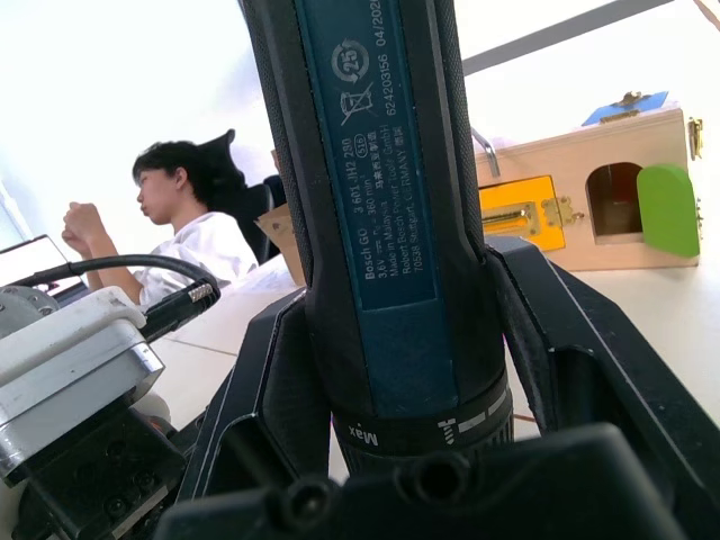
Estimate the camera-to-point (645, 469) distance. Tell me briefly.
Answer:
About 6.2 centimeters from the camera.
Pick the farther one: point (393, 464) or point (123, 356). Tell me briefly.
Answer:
Point (123, 356) sits farther back.
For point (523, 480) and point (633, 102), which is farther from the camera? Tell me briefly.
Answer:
Point (633, 102).
